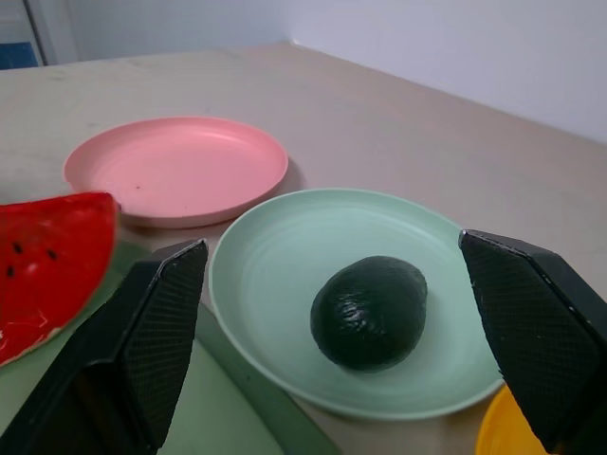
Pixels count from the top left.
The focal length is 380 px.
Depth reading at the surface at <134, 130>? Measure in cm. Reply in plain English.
Around 38.6cm.
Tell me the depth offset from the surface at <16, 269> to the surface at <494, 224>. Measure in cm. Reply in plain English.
13.5cm behind.
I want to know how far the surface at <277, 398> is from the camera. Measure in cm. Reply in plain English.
The surface at <277, 398> sits about 18.2cm away.
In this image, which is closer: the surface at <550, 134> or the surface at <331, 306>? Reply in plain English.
The surface at <331, 306>, I think.
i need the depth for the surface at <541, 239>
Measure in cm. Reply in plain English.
Approximately 31.2cm.
